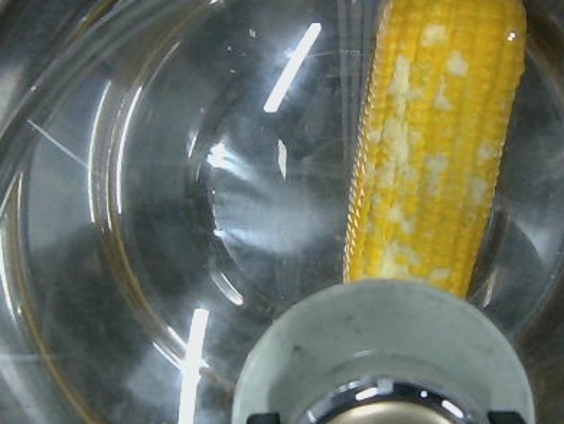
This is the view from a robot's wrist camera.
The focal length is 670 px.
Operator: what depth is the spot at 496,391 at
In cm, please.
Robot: Roughly 15.0 cm from the viewpoint.
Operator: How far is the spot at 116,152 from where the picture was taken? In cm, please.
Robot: 25.6 cm.
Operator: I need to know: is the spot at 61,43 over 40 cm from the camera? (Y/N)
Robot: N
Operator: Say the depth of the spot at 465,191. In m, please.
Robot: It's roughly 0.221 m from the lens.
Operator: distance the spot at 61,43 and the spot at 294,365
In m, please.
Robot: The distance is about 0.108 m.
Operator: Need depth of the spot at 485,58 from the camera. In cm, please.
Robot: The depth is 20.8 cm.
